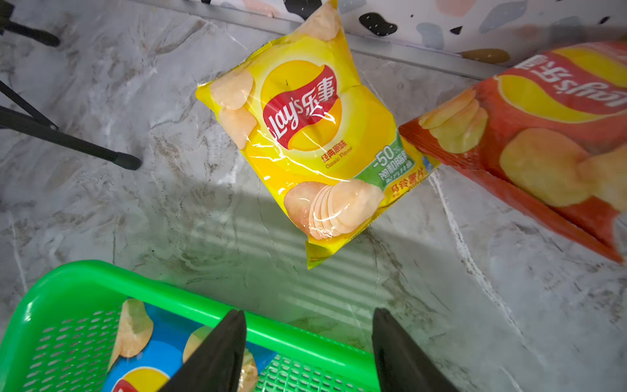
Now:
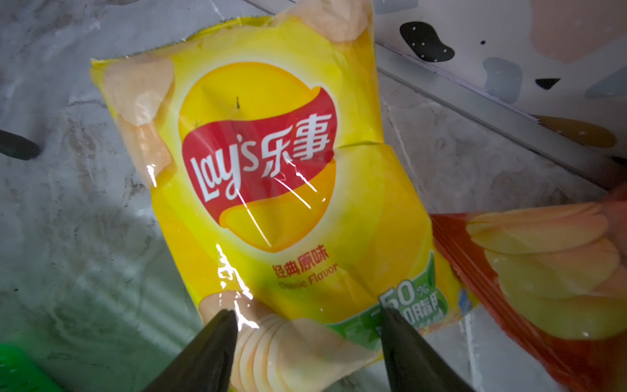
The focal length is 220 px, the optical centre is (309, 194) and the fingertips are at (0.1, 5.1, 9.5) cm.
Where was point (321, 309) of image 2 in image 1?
[348, 170]
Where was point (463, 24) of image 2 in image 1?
[396, 7]
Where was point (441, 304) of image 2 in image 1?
[410, 159]
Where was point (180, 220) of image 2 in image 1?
[264, 155]
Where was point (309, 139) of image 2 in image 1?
[324, 91]
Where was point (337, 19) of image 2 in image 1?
[324, 29]
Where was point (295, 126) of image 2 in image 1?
[316, 86]
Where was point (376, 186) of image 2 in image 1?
[361, 105]
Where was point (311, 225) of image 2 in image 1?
[335, 131]
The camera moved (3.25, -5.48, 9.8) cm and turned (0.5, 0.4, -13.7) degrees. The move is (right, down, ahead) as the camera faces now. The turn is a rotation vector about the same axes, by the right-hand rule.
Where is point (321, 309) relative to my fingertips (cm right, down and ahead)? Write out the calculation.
In image 1: (348, 170)
Lens distortion: small, but non-square pixels can throw off triangulation
Estimated depth ≈ 9.4 cm
Right of the camera ≈ 0.5 cm
Down from the camera ≈ 4.6 cm
From the fingertips = (right, down, depth) − fingertips = (0.5, 4.6, 9.4) − (0.1, 5.1, 9.5) = (0.4, -0.5, -0.1) cm
Would the fingertips close on that exact spot? yes
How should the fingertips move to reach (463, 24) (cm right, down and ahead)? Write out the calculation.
In image 1: (396, 7)
Lens distortion: small, but non-square pixels can throw off triangulation
Estimated depth ≈ 16.3 cm
Right of the camera ≈ 11.5 cm
Down from the camera ≈ -11.8 cm
From the fingertips = (right, down, depth) − fingertips = (11.5, -11.8, 16.3) − (0.1, 5.1, 9.5) = (11.4, -16.9, 6.8) cm
Would the fingertips close on that exact spot? no
